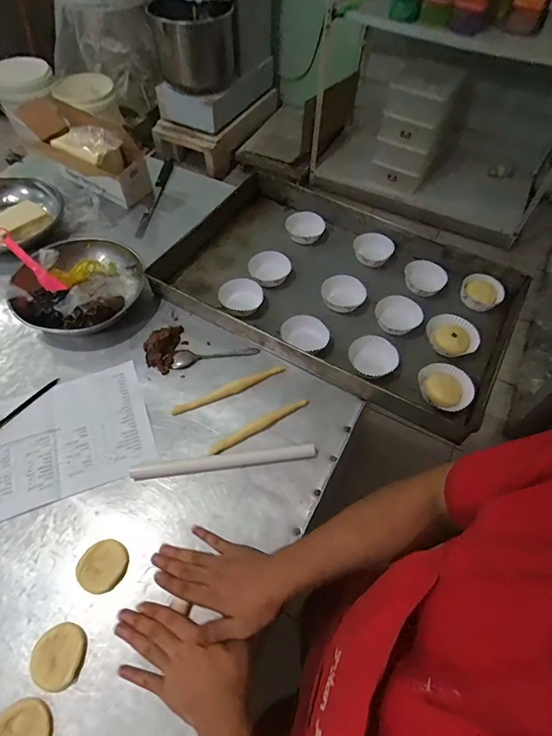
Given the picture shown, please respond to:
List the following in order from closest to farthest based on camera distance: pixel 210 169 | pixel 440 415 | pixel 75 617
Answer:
1. pixel 75 617
2. pixel 440 415
3. pixel 210 169

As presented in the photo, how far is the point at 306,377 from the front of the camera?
748mm

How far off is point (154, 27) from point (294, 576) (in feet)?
7.826

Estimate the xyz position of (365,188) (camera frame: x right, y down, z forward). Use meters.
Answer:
(0.499, -1.003, 2.321)

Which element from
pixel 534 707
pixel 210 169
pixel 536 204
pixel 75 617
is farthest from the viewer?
pixel 210 169

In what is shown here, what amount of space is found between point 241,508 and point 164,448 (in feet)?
0.519

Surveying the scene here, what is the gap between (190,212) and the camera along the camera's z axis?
1.018 m

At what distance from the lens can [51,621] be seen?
1.774 ft

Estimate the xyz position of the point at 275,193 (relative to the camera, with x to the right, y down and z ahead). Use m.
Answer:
(-0.001, -0.406, 0.971)

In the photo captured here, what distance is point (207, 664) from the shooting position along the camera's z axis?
1.591 feet

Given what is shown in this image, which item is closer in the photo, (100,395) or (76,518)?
(76,518)

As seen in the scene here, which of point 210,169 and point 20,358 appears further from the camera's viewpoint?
point 210,169

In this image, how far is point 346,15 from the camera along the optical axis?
70.77 inches

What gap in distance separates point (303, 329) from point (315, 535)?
386 millimetres

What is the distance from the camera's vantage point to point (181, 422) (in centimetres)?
69.8

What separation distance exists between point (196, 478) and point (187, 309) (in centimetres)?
33.6

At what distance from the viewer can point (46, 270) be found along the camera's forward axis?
81.1 cm

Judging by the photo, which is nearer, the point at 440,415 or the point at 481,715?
the point at 481,715

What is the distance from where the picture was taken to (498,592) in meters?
0.260

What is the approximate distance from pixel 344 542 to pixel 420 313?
486 mm

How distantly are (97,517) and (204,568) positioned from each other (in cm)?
18.5

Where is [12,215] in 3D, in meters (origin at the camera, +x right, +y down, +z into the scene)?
(-0.558, -0.324, 0.880)

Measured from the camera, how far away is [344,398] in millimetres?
730
